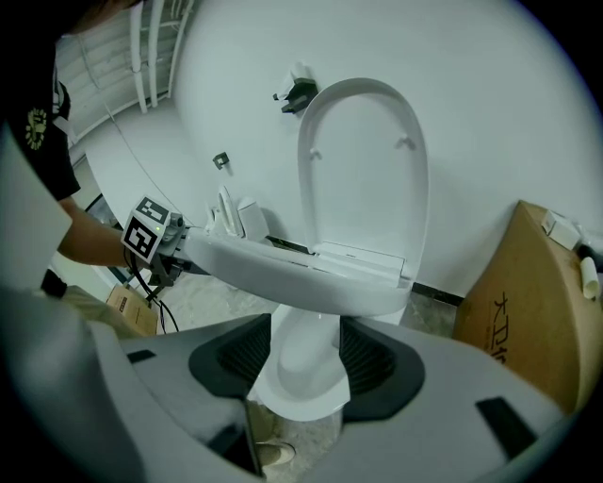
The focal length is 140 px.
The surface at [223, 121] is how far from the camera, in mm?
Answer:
886 mm
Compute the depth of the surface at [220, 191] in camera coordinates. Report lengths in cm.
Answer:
104 cm
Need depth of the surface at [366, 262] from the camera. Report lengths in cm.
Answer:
44 cm
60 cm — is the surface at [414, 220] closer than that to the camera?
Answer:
yes
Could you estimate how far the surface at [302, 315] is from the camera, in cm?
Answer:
51 cm
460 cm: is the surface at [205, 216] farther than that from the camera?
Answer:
no
